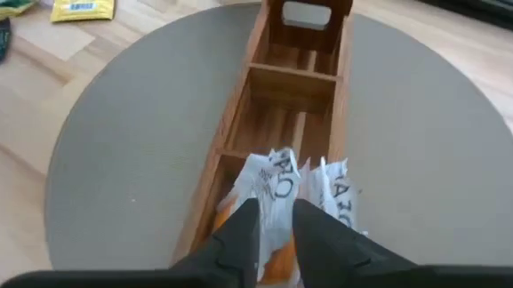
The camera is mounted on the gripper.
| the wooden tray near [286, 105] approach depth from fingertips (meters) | 0.144 |
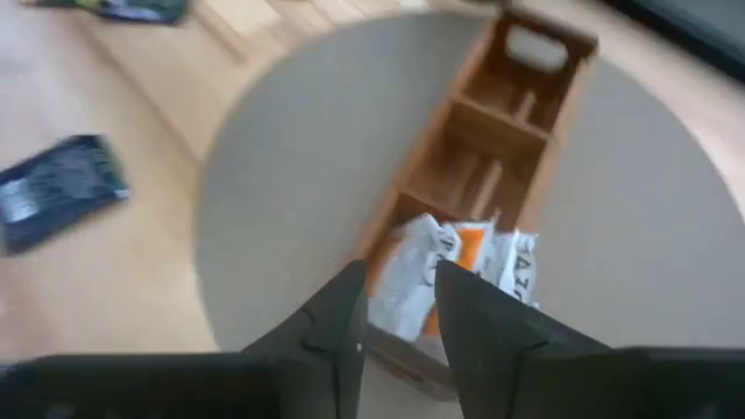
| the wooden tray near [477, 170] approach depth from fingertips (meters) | 0.164 |
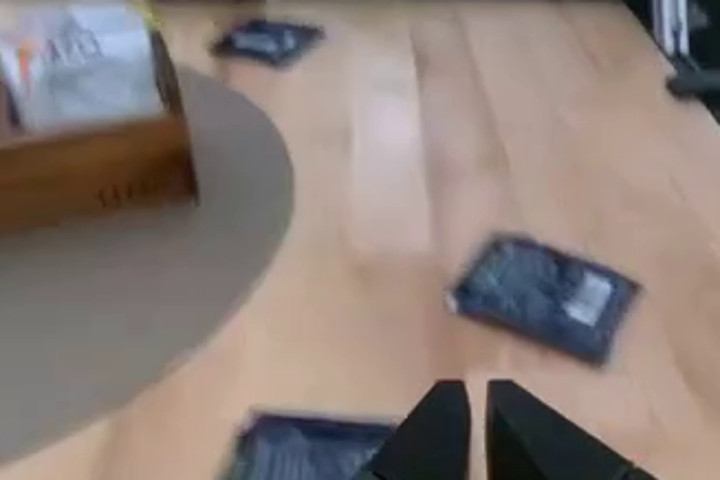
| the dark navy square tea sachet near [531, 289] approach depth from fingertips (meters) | 0.212 |
